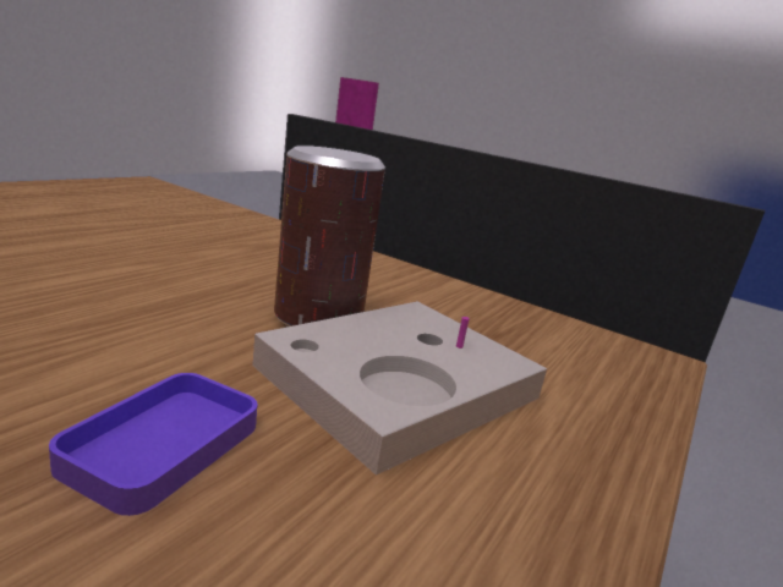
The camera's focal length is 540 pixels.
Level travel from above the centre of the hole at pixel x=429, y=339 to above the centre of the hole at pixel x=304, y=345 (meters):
0.083 m
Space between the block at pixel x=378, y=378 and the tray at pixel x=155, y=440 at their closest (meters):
0.027 m
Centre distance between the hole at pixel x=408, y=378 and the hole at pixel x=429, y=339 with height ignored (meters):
0.058 m
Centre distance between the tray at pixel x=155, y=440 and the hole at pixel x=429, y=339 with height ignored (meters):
0.167 m
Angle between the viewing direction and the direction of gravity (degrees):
70°
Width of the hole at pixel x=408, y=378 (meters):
0.054 m
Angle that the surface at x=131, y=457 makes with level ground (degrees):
0°
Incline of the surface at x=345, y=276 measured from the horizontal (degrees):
90°
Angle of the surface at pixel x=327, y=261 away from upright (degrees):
0°
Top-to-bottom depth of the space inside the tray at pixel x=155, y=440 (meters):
0.011 m
